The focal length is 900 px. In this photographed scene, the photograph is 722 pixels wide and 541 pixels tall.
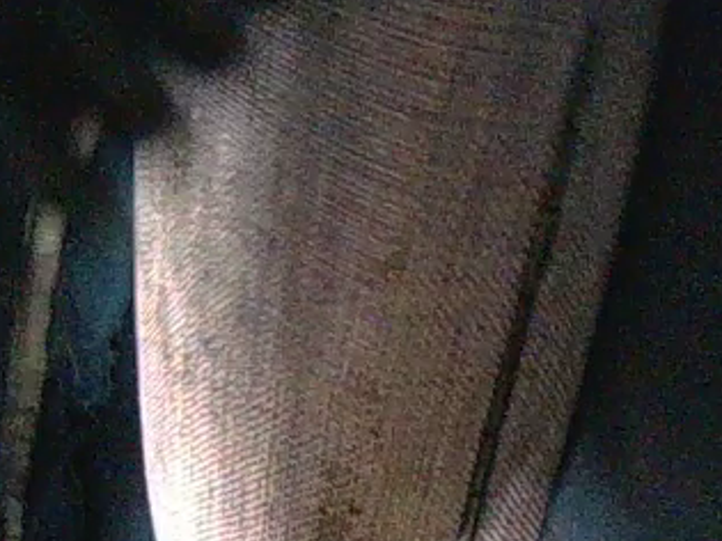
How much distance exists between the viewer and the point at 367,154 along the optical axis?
0.308 ft

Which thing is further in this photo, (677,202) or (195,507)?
(195,507)

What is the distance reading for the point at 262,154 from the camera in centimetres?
10.1

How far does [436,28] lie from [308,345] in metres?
0.037

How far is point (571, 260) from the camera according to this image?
0.091 metres

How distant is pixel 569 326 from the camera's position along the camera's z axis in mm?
93

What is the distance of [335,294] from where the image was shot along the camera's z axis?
3.86 inches

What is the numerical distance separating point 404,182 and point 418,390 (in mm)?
23

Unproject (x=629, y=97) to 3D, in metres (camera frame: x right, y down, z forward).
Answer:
(0.026, -0.017, 0.086)

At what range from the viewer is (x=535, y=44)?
0.088m

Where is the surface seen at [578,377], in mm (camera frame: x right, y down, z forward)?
(23, 11, 94)

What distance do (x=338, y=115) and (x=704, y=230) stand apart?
0.039 metres

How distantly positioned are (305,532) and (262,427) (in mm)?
13

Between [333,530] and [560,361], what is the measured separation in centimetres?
3.3

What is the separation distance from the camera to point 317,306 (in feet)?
0.326

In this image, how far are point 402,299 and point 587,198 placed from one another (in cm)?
2.2

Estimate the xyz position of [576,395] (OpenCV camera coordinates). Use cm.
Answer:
(2.3, 1.3, 9.4)

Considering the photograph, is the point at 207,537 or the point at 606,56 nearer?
the point at 606,56

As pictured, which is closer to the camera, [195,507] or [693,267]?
[693,267]

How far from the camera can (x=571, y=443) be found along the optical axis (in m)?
0.095

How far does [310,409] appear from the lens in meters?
0.102
